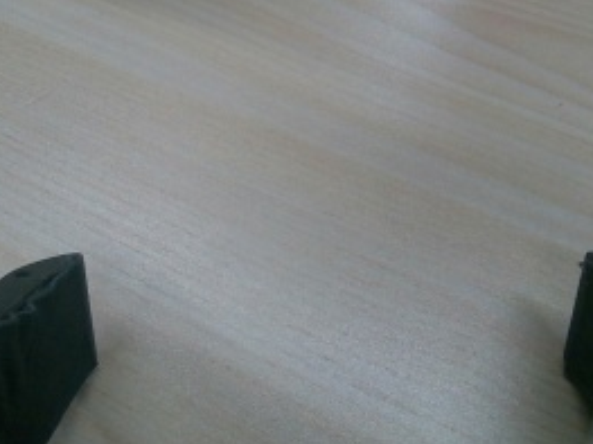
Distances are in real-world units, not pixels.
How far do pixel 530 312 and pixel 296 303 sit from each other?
0.160ft

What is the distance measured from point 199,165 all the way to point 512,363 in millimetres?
81

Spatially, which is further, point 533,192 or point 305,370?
point 533,192

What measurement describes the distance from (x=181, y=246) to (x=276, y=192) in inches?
0.99

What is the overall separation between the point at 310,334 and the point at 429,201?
42mm

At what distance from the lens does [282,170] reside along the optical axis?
0.386 ft

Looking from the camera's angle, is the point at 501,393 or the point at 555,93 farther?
the point at 555,93

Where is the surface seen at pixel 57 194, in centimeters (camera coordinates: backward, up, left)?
(-11.3, 0.6, 5.6)

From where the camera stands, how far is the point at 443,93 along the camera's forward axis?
0.130 meters

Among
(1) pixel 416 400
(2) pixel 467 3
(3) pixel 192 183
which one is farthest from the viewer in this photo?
(2) pixel 467 3

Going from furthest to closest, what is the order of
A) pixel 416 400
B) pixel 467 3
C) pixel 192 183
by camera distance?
pixel 467 3
pixel 192 183
pixel 416 400

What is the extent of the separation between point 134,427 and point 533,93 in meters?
0.124

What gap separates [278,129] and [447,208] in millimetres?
45

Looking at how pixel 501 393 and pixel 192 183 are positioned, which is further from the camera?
pixel 192 183

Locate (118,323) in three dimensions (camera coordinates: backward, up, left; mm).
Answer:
(-99, -21, 37)

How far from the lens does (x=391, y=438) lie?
91mm

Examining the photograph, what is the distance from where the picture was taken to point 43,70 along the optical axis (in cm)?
13.2

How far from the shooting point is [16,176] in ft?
0.379

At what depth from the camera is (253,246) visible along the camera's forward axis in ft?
0.355

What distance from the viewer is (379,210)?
11.3cm

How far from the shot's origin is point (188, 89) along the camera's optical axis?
0.424ft

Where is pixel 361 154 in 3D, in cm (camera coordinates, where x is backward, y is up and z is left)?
(-12.0, 1.6, -1.6)

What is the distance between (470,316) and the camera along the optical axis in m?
0.102
